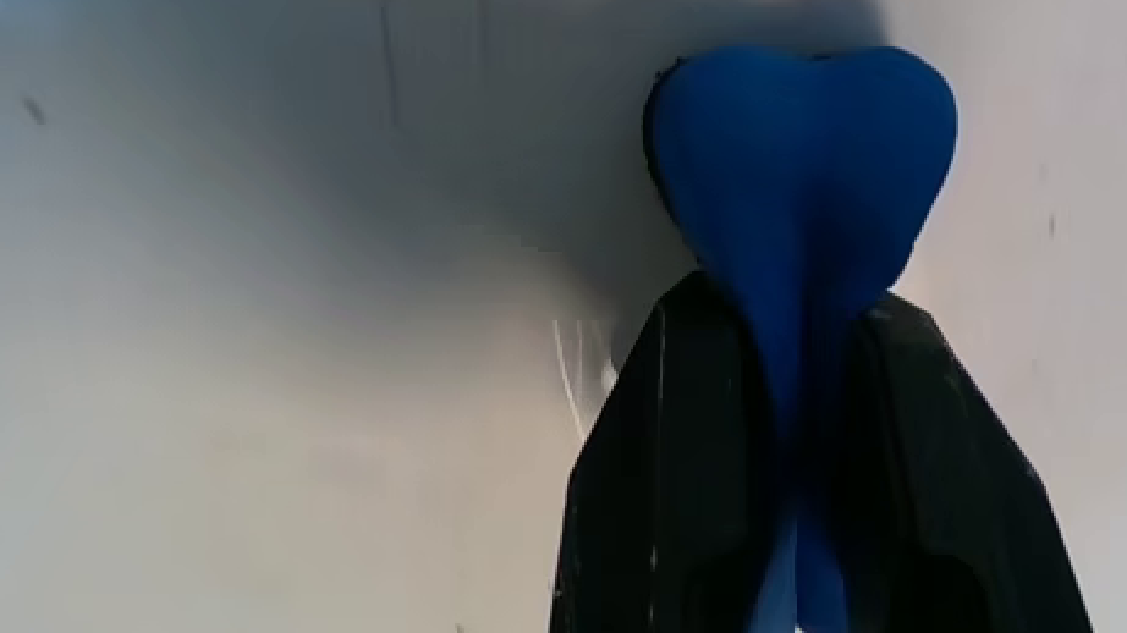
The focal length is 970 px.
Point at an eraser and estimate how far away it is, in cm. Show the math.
Pixel: (803, 160)
Edge pixels: (801, 54), (801, 629)
Span in pixels = 629 − 54 = 575 px
True span ≈ 6.9 cm
Depth = focal length × true span ÷ span in pixels = 970 × 6.9 ÷ 575 = 11.6 cm
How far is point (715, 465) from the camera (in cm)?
8.6
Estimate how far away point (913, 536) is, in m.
0.081
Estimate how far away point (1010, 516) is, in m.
0.082
